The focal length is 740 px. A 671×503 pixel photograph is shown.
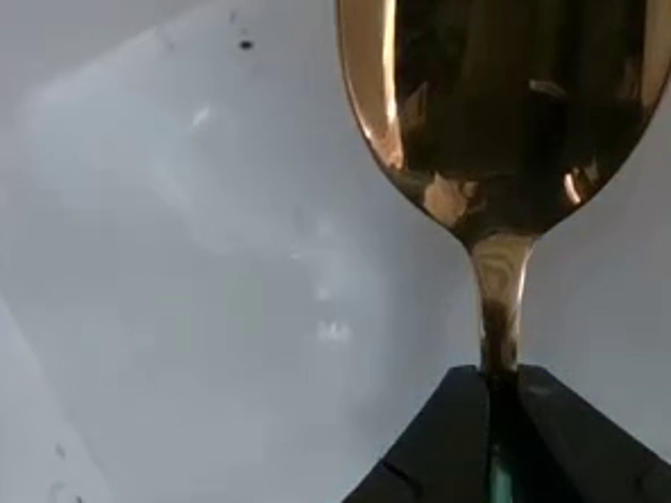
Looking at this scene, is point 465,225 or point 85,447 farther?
point 85,447

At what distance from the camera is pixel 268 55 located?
0.401ft

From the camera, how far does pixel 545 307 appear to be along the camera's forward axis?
11.9cm

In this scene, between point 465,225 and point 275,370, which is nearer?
point 465,225

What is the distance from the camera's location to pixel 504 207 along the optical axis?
0.333ft

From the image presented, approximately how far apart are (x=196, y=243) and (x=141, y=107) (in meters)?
0.023

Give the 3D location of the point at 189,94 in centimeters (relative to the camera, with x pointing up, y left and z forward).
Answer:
(2.5, 2.3, 12.4)

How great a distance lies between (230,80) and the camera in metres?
0.123

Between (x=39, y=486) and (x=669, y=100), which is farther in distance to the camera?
(x=39, y=486)

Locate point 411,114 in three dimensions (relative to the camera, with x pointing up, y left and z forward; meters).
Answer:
(0.018, -0.010, 0.099)

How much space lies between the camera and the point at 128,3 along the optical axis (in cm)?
12.7

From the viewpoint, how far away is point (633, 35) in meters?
0.094

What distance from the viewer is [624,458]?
0.073 meters

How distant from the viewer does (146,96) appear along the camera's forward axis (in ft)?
0.413

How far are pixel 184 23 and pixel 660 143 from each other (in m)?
0.079

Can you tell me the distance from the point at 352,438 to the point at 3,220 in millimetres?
69

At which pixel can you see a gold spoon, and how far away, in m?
(517,48), 0.096 m

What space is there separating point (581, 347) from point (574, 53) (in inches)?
1.95
